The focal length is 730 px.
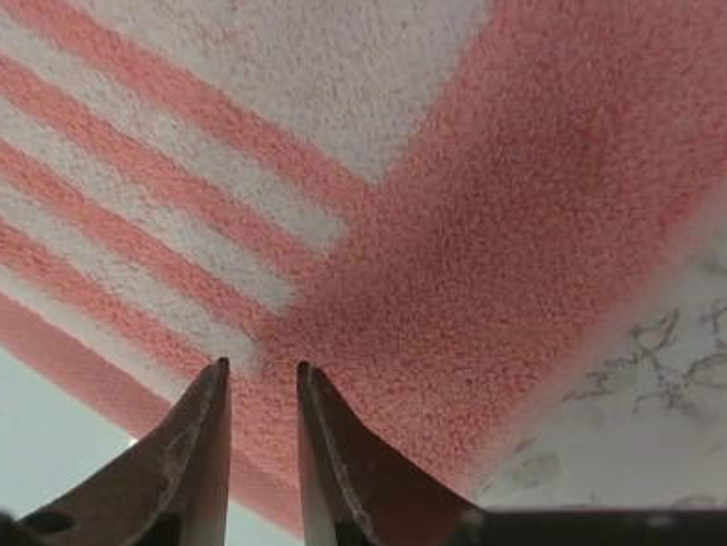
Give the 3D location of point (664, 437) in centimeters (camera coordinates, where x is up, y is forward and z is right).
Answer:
(-3.4, 16.0, 6.3)

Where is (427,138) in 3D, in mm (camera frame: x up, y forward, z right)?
(25, 138, 12)

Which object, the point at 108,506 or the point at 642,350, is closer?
the point at 108,506

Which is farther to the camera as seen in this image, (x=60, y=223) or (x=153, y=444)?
(x=60, y=223)

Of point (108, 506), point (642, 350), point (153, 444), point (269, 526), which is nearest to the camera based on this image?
point (108, 506)

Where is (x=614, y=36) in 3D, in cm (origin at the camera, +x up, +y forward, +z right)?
(4.0, 12.8, 4.2)

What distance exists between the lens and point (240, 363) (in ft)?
0.534

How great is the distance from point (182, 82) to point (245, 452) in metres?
0.087

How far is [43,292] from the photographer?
0.166 metres

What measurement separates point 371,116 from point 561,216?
40 mm

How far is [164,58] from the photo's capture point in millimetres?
142

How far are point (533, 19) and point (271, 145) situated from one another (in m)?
0.053

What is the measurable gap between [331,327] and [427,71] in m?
0.056

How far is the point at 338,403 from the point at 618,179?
0.215ft

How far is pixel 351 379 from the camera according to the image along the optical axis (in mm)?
159

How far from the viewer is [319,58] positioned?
0.449 feet

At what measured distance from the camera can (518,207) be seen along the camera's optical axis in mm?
141

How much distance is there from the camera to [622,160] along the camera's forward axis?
5.37 inches

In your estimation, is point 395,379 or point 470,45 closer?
point 470,45

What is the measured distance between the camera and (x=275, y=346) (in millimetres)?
159

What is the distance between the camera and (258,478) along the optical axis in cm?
17.7

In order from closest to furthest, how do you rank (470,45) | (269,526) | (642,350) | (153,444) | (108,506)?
(108,506)
(153,444)
(470,45)
(642,350)
(269,526)

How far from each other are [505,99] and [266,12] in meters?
0.047
